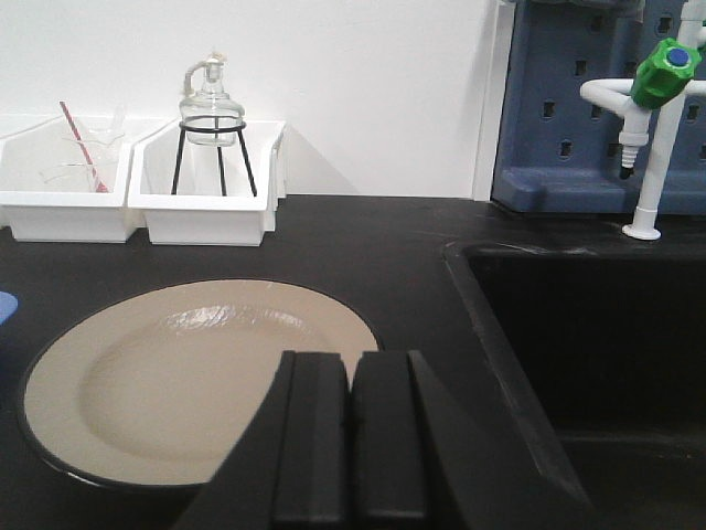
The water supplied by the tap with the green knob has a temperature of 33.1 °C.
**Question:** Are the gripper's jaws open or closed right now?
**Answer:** Closed, or very nearly so.

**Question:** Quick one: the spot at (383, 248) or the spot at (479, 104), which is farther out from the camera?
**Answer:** The spot at (479, 104).

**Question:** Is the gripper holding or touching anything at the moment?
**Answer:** No, there is nothing visible between its fingers.

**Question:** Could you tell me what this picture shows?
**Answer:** A dark gripper points over a black lab-style worktop with a round beige plate, white bins, a glass vessel on a black tripod stand, and a black sink beneath a white tap with a green knob.

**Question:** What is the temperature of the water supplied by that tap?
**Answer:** 33.1 °C

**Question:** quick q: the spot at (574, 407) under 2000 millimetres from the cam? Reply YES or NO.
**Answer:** YES.

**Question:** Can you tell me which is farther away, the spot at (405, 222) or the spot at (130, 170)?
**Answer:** The spot at (405, 222).

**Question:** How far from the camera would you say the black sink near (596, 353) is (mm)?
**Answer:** Approximately 712 millimetres.

